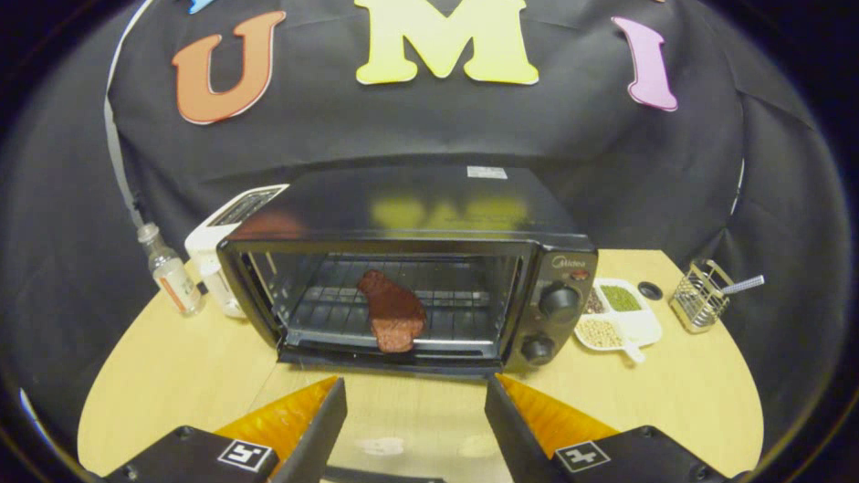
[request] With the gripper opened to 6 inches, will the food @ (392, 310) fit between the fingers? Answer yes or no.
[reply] Yes
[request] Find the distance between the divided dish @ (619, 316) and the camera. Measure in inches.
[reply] About 14.2 inches.
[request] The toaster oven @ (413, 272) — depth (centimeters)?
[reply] The camera is 43.4 centimeters from the toaster oven @ (413, 272).
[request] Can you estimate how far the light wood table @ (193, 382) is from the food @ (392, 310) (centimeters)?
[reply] ~31.4 centimeters
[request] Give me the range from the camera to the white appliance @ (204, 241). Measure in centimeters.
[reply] The camera is 31.3 centimeters from the white appliance @ (204, 241).
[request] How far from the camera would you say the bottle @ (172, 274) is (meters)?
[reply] I'd say 0.357 meters.
